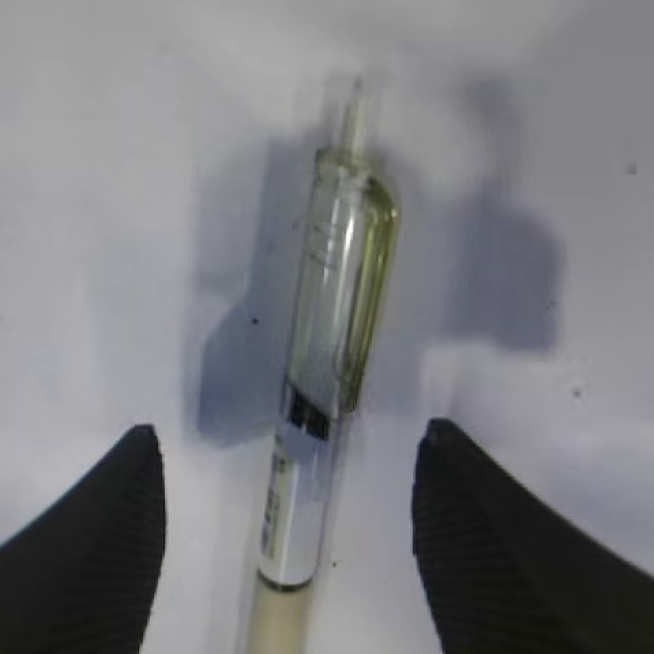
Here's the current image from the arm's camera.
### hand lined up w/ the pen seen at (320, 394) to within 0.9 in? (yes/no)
Yes.

